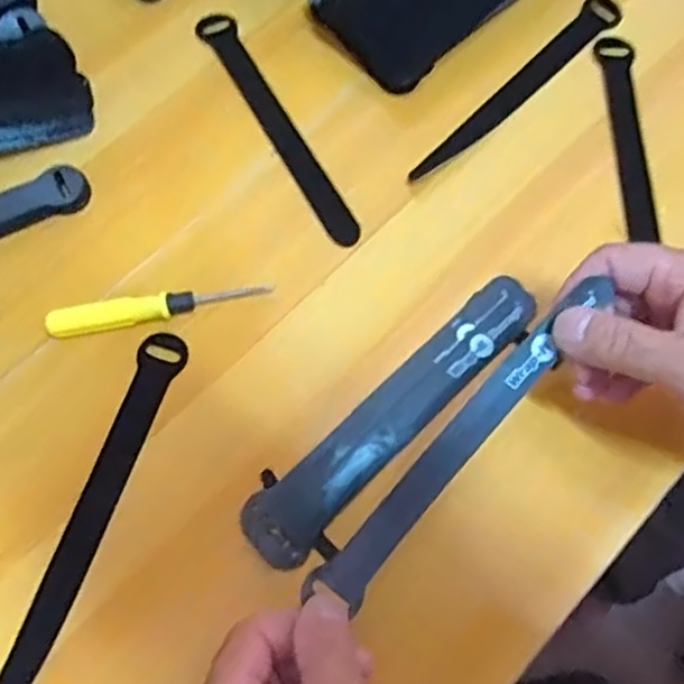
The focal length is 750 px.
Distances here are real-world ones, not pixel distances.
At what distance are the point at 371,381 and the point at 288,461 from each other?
63mm

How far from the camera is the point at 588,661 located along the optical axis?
796 millimetres

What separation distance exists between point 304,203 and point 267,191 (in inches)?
0.93

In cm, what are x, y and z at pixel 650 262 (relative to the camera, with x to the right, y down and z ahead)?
(13.7, -3.5, 32.9)

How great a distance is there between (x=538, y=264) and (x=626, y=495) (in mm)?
135

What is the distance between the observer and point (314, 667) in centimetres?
29.7

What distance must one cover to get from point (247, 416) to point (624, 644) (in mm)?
587

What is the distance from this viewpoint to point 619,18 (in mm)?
492

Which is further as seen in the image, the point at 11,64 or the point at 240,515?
the point at 11,64

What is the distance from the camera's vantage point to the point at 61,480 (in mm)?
400

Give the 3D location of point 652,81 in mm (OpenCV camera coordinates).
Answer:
(202, -170, 479)

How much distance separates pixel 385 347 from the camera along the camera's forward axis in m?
0.424

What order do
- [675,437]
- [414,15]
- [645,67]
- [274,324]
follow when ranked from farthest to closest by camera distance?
[414,15] > [645,67] > [274,324] > [675,437]

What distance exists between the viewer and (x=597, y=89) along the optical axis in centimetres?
46.7

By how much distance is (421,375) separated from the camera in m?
0.412

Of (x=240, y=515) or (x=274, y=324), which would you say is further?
(x=274, y=324)

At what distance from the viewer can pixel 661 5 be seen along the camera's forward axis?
1.597 ft

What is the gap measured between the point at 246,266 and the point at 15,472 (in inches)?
6.47

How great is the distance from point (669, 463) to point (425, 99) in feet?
0.858

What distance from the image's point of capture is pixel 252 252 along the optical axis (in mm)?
439

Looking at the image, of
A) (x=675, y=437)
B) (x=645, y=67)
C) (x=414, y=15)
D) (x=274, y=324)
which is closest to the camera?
(x=675, y=437)

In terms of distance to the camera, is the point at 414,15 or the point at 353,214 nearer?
the point at 353,214

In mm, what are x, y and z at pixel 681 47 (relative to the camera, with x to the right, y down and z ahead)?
(223, -194, 483)
